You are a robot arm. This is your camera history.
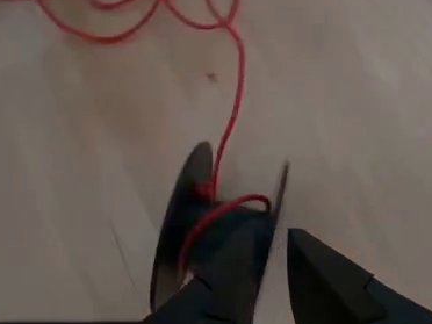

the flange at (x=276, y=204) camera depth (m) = 0.17
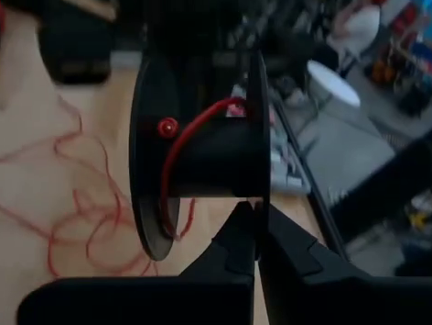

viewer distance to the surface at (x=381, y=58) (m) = 4.79
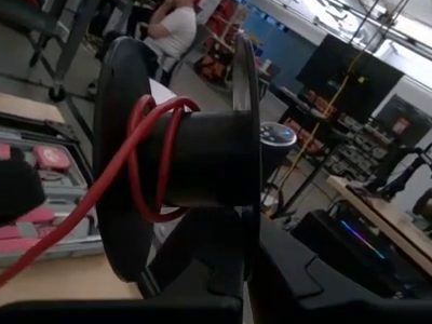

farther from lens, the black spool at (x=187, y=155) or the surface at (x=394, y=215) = surface at (x=394, y=215)
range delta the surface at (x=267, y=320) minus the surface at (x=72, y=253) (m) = -0.41
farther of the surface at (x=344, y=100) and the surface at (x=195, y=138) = surface at (x=344, y=100)
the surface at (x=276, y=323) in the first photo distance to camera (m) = 0.16
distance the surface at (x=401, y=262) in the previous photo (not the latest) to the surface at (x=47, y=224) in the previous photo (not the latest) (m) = 2.33
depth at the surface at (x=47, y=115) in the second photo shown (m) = 0.38
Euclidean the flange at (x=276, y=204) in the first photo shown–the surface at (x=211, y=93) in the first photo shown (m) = 0.06
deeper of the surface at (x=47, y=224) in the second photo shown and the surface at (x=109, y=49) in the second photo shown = surface at (x=47, y=224) in the second photo shown
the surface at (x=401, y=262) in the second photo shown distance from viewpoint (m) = 2.00
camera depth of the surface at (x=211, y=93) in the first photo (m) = 0.19
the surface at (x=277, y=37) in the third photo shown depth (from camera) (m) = 5.26
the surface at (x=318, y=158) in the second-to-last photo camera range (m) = 2.50
